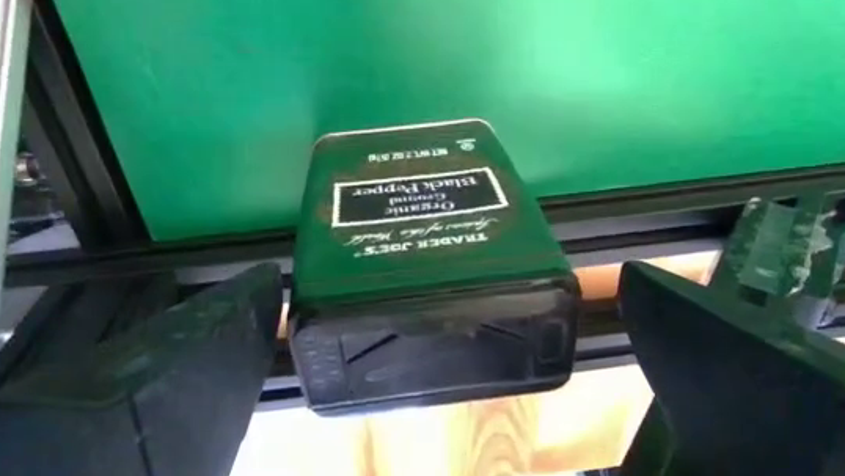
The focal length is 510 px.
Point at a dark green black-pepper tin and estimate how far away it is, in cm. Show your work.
Position in the image: (429, 269)
Endpoints: (293, 278), (561, 250)
Span in pixels = √((561 - 293)² + (278 - 250)²) = 269 px
Real span ≈ 5.5 cm
Depth = focal length · real span / span in pixels = 510 · 5.5 / 269 = 10.4 cm
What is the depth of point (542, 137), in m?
0.170
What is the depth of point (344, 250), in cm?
11.0
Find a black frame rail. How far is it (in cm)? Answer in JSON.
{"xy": [85, 214], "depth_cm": 17.3}
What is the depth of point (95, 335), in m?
0.151
